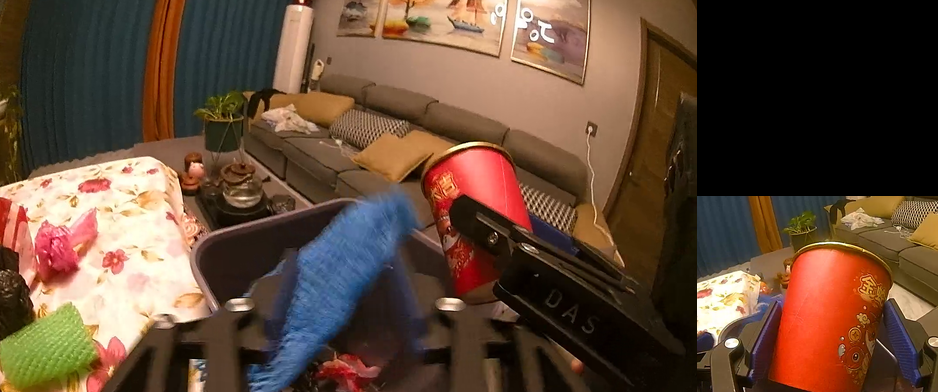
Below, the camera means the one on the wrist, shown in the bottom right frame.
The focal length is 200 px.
camera-to-cup seen at [830, 318] distance: 0.09 meters
depth of the point at [742, 267]: 2.85 meters
farther object (the point at [746, 243] | the point at [895, 241]): the point at [746, 243]
